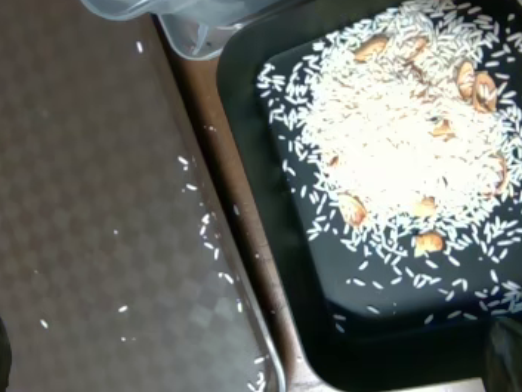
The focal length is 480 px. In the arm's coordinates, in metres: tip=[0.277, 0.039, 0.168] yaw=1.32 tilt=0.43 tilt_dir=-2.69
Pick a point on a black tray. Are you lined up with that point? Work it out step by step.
Black tray: pixel (389, 354)
Where the gripper would land: (333, 216)
Gap right in the image ~ 0.032 m
Gap up in the image ~ -0.072 m
Image right, in the arm's axes = (cos(yaw), sin(yaw)) = (cos(1.32), sin(1.32)) = (0.248, 0.969)
Image up, in the arm's axes = (-sin(yaw), cos(yaw)) = (-0.969, 0.248)
Move = gap right * image right + gap up * image up = 0.032 * (0.248, 0.969) + (-0.072) * (-0.969, 0.248) = (0.078, 0.013) m
Target = tip + move = (0.277, 0.039) + (0.078, 0.013) = (0.355, 0.052) m
Length of the move = sqrt(0.078**2 + 0.013**2) = 0.079 m
Lined up (within 0.02 m)? 0.079 >= 0.02, so no
